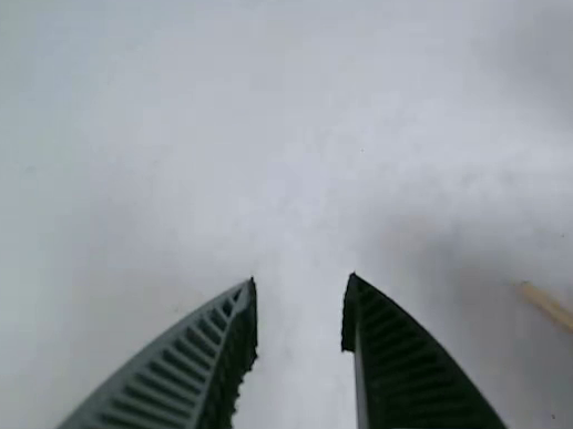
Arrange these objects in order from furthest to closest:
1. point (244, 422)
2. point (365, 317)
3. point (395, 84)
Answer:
point (395, 84), point (244, 422), point (365, 317)

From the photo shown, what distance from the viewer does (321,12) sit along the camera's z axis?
27.8 cm

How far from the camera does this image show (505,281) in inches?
8.08

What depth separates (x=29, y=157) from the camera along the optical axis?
0.830 ft

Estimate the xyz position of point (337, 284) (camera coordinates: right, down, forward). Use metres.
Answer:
(0.021, 0.029, 0.210)

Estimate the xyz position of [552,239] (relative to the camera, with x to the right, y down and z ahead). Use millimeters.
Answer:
(109, 10, 211)

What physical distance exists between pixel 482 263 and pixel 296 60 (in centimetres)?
13.8

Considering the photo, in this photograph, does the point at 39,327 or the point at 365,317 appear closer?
the point at 365,317

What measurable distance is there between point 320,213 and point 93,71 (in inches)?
6.06

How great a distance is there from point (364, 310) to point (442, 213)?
0.375 feet

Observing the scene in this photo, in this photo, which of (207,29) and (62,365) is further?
(207,29)

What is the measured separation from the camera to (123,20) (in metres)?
0.29

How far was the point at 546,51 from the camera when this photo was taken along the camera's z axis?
25.1cm

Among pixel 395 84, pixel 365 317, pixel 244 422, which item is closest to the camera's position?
pixel 365 317

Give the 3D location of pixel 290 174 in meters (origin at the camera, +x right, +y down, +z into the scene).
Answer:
(0.002, -0.019, 0.235)

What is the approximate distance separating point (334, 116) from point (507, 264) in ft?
0.33

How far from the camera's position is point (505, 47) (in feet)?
0.84

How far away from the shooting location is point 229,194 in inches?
9.17

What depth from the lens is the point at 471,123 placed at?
0.24 metres

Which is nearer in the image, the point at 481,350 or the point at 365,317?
the point at 365,317

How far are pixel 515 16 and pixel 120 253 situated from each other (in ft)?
0.76

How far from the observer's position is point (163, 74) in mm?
269

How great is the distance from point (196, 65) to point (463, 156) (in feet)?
0.48
